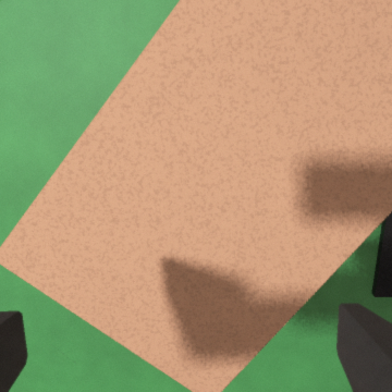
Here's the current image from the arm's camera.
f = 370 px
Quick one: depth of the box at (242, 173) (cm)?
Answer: 17.8
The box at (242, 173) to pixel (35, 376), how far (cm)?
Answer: 25.9
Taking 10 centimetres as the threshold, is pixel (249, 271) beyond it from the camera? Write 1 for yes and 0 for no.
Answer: 1
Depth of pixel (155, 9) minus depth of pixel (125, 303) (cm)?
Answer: 4.7
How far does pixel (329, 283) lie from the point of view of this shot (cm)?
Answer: 28.3
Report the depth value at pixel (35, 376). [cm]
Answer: 31.6
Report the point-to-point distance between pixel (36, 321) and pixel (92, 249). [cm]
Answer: 15.2
